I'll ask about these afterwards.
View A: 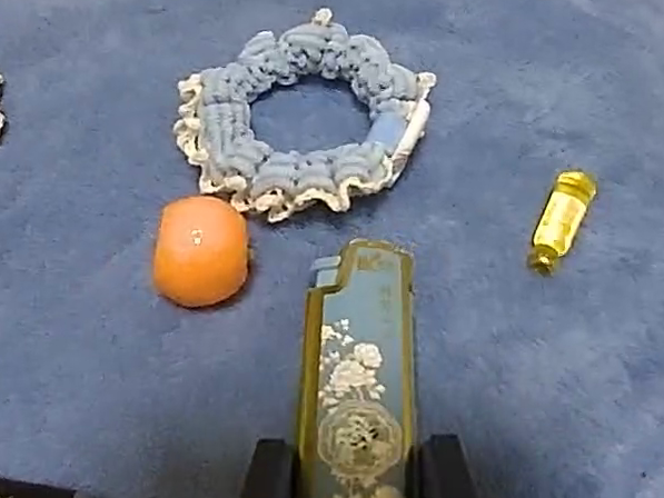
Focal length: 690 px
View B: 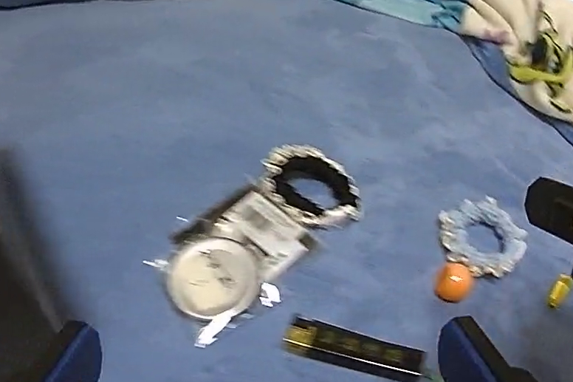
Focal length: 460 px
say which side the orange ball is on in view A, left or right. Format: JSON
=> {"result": "left"}
